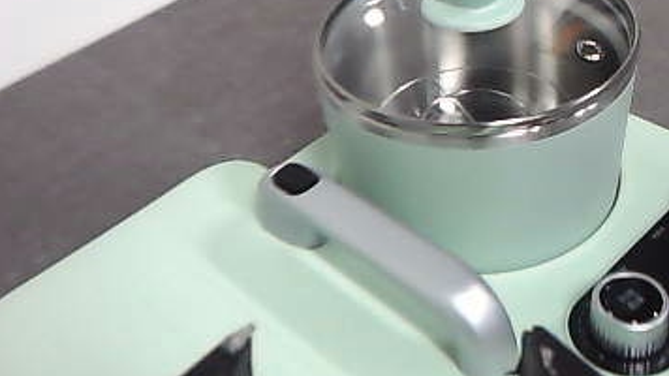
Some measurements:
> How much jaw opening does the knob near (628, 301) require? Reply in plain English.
That'd be about 0.031 m.
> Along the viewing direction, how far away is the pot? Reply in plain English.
Its depth is about 0.368 m.
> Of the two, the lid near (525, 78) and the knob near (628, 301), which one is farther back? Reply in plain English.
My answer is the lid.
